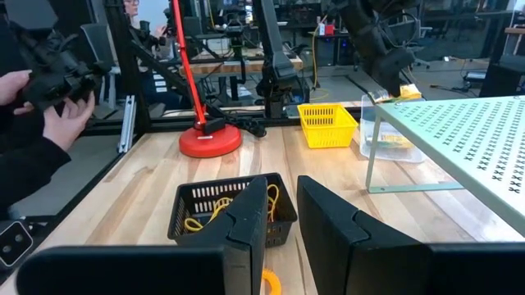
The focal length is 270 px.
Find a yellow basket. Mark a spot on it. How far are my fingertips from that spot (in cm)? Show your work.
Where the fingertips would meet: at (286, 191), depth ≈ 10.9 cm
Yellow basket: at (334, 132), depth ≈ 57.7 cm
Ahead = object depth - fingertip depth = 57.7 - 10.9 = 46.8 cm
Right of the fingertips ≈ 14.7 cm
Down from the fingertips ≈ -4.8 cm
Total distance = √(ahead² + right² + down²) = √(46.8² + 14.7² + (-4.8)²) = 49.3 cm
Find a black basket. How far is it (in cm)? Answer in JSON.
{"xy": [198, 193], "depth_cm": 40.4}
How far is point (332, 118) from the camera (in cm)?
69.7
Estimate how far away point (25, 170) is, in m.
0.345
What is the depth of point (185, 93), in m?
0.676
